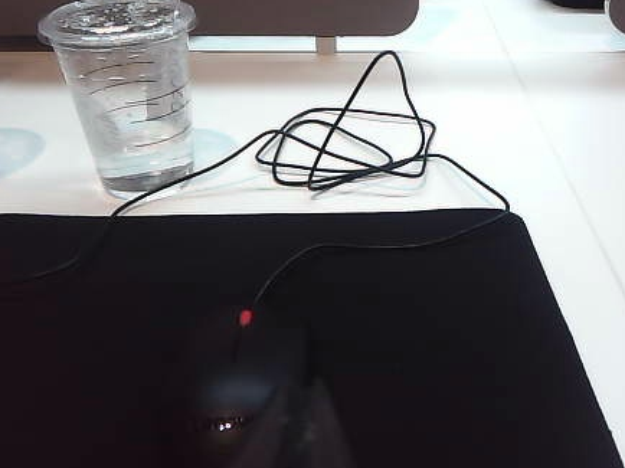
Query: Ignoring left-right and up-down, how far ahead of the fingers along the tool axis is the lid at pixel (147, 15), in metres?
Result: About 0.346 m along the axis.
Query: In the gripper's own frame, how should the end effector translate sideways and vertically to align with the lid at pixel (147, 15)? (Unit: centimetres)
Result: It's 14.0 cm left and 6.5 cm down in the gripper's frame.
